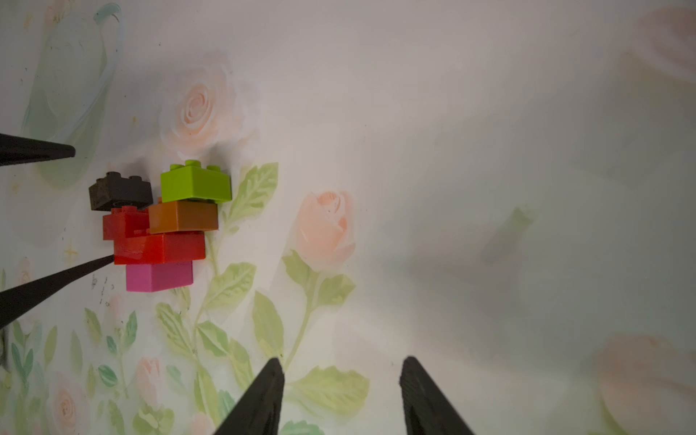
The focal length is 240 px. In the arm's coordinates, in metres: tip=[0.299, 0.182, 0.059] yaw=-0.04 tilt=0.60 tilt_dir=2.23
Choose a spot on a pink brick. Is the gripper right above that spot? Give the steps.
Pink brick: at (148, 278)
Going straight down, the gripper lands at: (379, 318)
Gap right in the picture ≈ -0.172 m
Gap up in the picture ≈ 0.012 m
Picture right, in the arm's axes = (cos(yaw), sin(yaw)) = (cos(-0.04), sin(-0.04)) = (0.999, -0.040)
Picture up, in the arm's axes = (-sin(yaw), cos(yaw)) = (0.040, 0.999)
Move = gap right * picture right + gap up * picture up = -0.172 * (0.999, -0.040) + 0.012 * (0.040, 0.999) = (-0.171, 0.019) m
New position = tip + move = (0.299, 0.182) + (-0.171, 0.019) = (0.128, 0.201) m
Distance to move = sqrt((-0.171)^2 + 0.019^2) = 0.172 m
Lined up (within 0.02 m)? 0.172 >= 0.02, so no
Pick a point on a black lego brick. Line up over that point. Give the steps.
Black lego brick: at (114, 191)
Going straight down, the gripper lands at: (379, 318)
Gap right in the picture ≈ -0.219 m
Gap up in the picture ≈ 0.075 m
Picture right, in the arm's axes = (cos(yaw), sin(yaw)) = (cos(-0.04), sin(-0.04)) = (0.999, -0.040)
Picture up, in the arm's axes = (-sin(yaw), cos(yaw)) = (0.040, 0.999)
Move = gap right * picture right + gap up * picture up = -0.219 * (0.999, -0.040) + 0.075 * (0.040, 0.999) = (-0.216, 0.084) m
New position = tip + move = (0.299, 0.182) + (-0.216, 0.084) = (0.083, 0.266) m
Distance to move = sqrt((-0.216)^2 + 0.084^2) = 0.232 m
Lined up before moving (within 0.02 m)? 0.232 >= 0.02, so no
